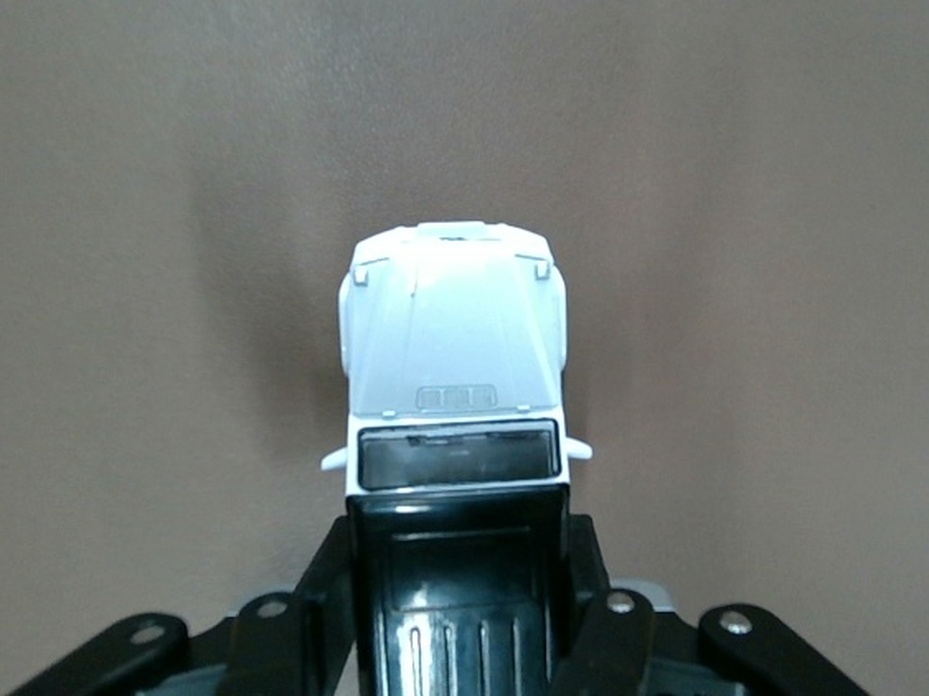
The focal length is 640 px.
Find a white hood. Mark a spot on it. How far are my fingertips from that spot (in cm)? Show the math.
Where the fingertips would meet: pixel (465, 549), depth ≈ 16.4 cm
White hood: pixel (454, 348), depth ≈ 12.8 cm
Ahead = object depth - fingertip depth = 12.8 - 16.4 = -3.6 cm
Right of the fingertips ≈ 0.0 cm
Down from the fingertips ≈ -5.4 cm
Straight-line distance = √(ahead² + right² + down²) = √((-3.6)² + 0.0² + (-5.4)²) = 6.5 cm
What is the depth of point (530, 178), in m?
0.169
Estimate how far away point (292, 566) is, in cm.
17.2
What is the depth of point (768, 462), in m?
0.187
